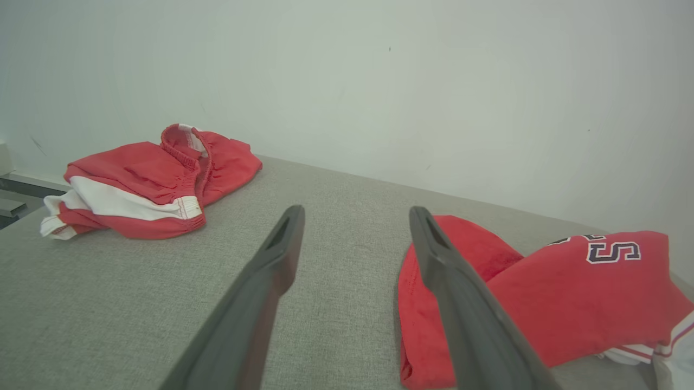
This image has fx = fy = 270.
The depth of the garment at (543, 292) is 25 cm.
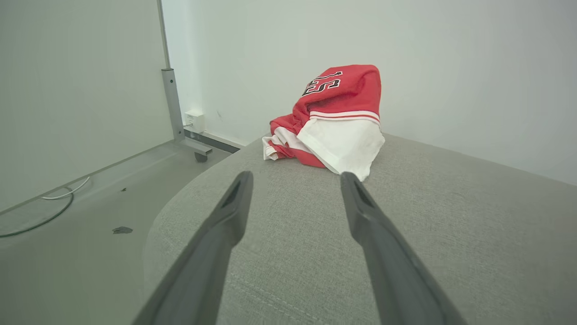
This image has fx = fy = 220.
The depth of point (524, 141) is 57 cm.
